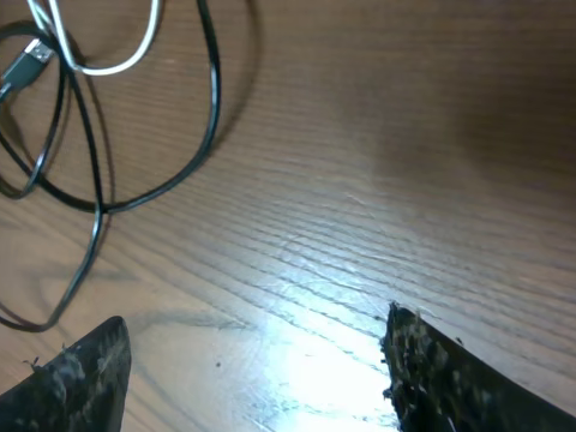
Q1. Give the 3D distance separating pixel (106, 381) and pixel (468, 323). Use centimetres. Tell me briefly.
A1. The straight-line distance between pixel (106, 381) and pixel (468, 323) is 13.5 centimetres.

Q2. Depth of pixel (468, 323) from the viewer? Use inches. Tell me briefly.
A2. Relative to the camera, pixel (468, 323) sits at a depth of 6.3 inches.

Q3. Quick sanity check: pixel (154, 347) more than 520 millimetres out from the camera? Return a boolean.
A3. false

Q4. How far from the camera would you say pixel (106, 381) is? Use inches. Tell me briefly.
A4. Pixel (106, 381) appears at a camera distance of 3.1 inches.

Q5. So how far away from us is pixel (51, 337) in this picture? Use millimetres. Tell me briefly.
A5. Looking through the camera, pixel (51, 337) is about 264 millimetres away.

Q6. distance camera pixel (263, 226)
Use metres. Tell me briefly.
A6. Pixel (263, 226) sits 0.190 metres from the camera.

